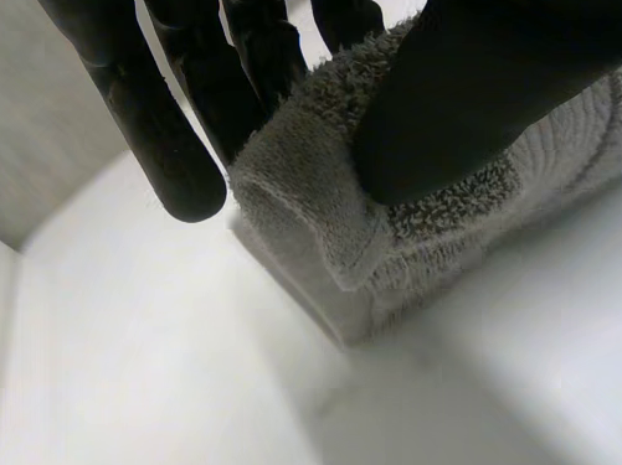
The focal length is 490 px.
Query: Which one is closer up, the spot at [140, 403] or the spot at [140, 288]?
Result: spot at [140, 403]
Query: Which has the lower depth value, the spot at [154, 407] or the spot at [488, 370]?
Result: spot at [488, 370]
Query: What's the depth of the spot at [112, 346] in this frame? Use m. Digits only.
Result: 0.403
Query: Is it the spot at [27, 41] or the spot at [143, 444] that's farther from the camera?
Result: spot at [27, 41]
